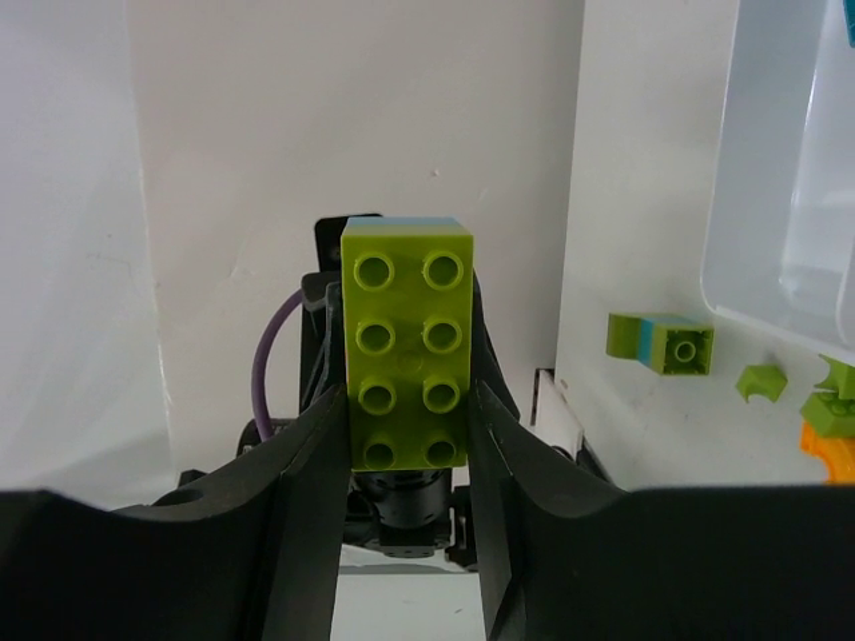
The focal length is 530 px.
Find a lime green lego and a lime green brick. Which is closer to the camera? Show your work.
Lime green lego: pixel (405, 266), depth ≈ 12.4 cm
Lime green brick: pixel (826, 413), depth ≈ 22.2 cm
Compare the depths: 12.4 < 22.2
Answer: lime green lego
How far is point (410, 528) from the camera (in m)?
0.324
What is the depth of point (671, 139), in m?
0.390
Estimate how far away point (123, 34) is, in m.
0.652
